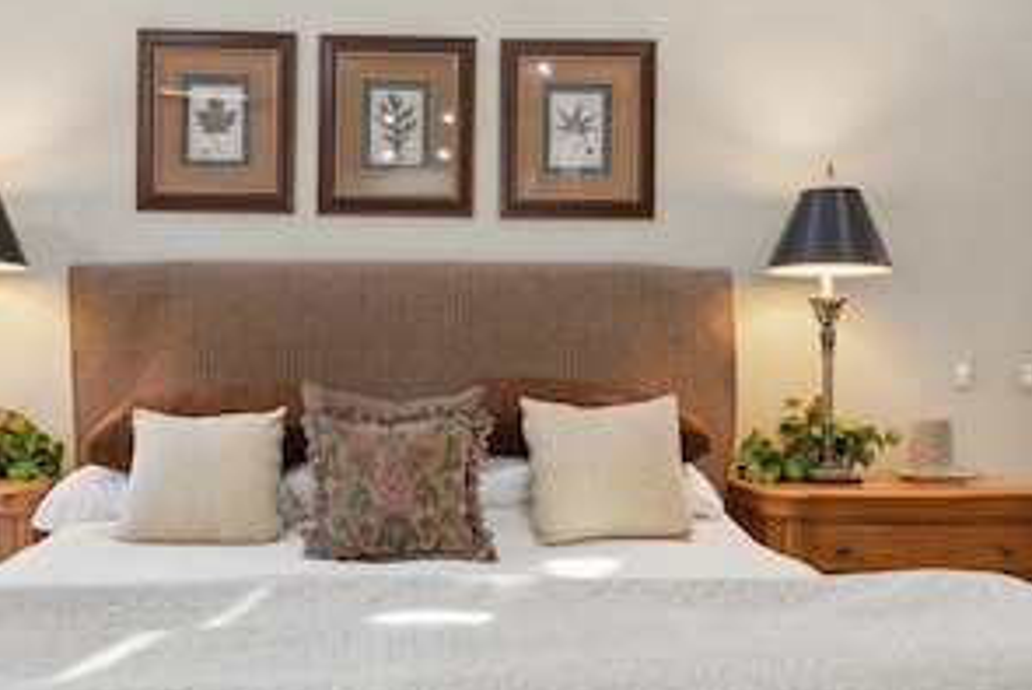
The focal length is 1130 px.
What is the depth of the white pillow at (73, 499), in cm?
327.5
